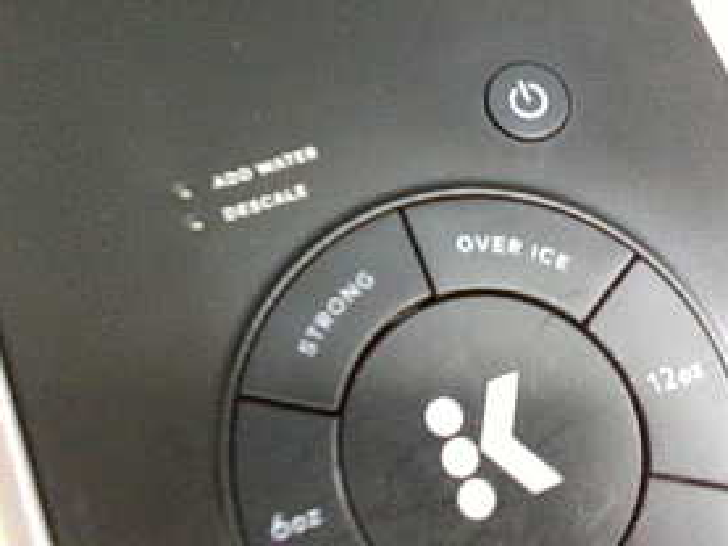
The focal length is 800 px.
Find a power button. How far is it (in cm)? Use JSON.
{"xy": [529, 106], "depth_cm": 11.5}
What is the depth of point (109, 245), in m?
0.11
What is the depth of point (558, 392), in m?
0.10
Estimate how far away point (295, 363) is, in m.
0.10
